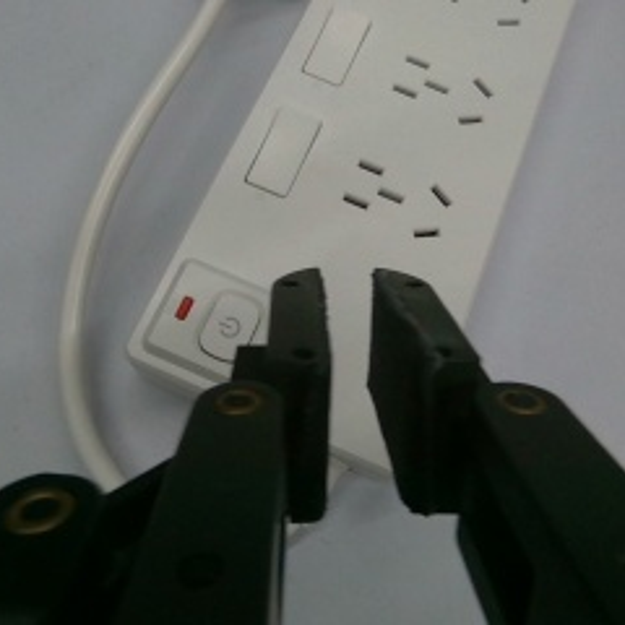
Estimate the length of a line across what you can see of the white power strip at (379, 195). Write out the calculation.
Real size ≈ 8.3 cm
Endpoints: (246, 127), (487, 251)
Size in the image = √((487 - 246)² + (251 - 127)²) = 271 px
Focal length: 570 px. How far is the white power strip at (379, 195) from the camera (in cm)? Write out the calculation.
Distance from the camera = focal length · real size / size in the image = 570 · 8.3 / 271 = 17.5 cm
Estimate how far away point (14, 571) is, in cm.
5.2
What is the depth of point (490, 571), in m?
0.07
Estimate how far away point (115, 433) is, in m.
0.17
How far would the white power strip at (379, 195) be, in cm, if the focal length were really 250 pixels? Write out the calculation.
Distance from the camera = focal length · real size / size in the image = 250 · 8.3 / 271 = 7.7 cm
